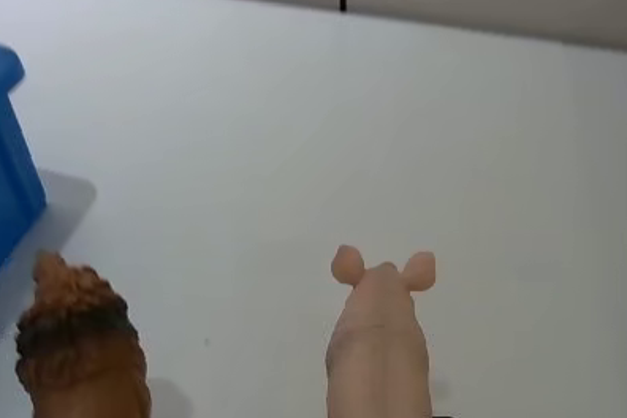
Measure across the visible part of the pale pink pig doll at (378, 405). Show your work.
Physical size: about 2.7 cm
Opposite edges: (326, 403), (430, 408)
Size in the image = sqrt((430 - 326)^2 + (408 - 403)^2) = 104 px
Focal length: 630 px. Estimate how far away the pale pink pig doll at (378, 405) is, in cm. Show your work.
Distance from the camera = focal length * physical size / size in the image = 630 * 2.7 / 104 = 16.4 cm
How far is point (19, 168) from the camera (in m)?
0.255
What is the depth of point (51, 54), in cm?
37.6
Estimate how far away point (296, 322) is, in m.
0.250
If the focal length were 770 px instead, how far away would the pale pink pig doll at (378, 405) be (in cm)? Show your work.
Distance from the camera = focal length * physical size / size in the image = 770 * 2.7 / 104 = 20.0 cm
